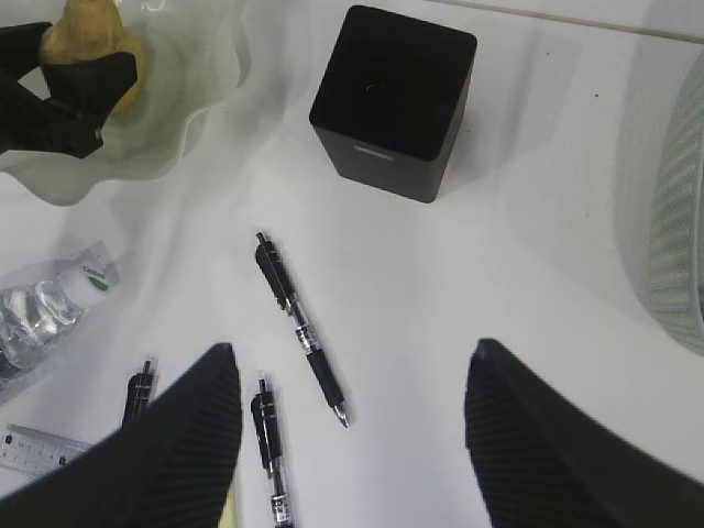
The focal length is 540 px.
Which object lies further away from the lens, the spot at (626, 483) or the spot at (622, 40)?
I think the spot at (622, 40).
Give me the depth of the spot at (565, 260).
Close to 36.3 cm.
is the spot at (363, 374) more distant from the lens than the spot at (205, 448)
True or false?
true
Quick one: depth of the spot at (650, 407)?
Estimated at 34.1 cm.
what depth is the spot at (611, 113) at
It's about 37.5 cm away.
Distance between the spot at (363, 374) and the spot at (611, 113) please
Close to 24.8 cm.
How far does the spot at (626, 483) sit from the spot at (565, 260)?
Roughly 31.6 cm in a straight line.
